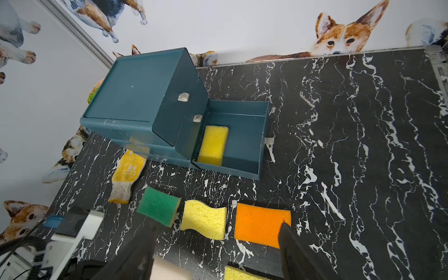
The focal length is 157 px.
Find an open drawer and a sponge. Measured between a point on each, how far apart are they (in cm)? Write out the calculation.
Open drawer: at (245, 141), depth ≈ 44.7 cm
Sponge: at (214, 142), depth ≈ 45.1 cm
Difference in the image plane ≈ 8.8 cm
Depth difference = 45.1 − 44.7 = 0.4 cm
Total distance = √(difference in the image plane² + depth difference²) = √(8.8² + 0.4²) = 8.8 cm
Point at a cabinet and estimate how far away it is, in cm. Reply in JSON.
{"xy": [131, 91], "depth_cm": 32.5}
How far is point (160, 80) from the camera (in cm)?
30.9
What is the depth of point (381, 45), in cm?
44.6
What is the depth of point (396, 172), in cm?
31.8
